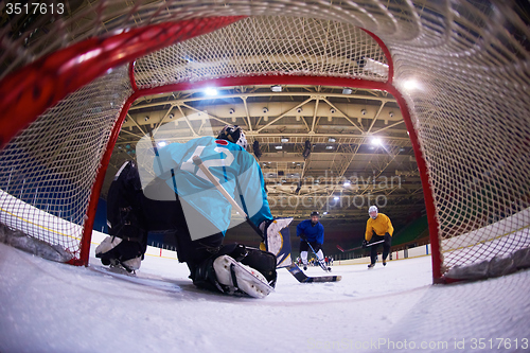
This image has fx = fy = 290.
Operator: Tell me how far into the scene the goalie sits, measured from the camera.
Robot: 1.34 m
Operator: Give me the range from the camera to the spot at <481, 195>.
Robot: 1.25 m
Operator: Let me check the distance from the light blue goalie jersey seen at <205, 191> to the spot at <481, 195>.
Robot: 1.23 m
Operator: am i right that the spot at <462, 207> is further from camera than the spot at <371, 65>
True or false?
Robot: False
